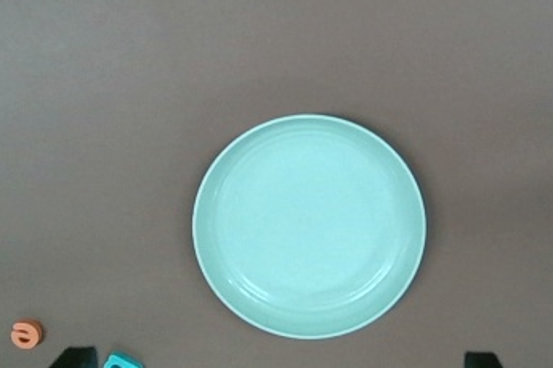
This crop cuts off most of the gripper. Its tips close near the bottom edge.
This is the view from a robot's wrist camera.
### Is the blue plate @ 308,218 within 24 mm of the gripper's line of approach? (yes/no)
no

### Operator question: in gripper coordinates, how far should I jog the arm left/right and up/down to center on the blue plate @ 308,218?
3 mm left, then 53 mm down

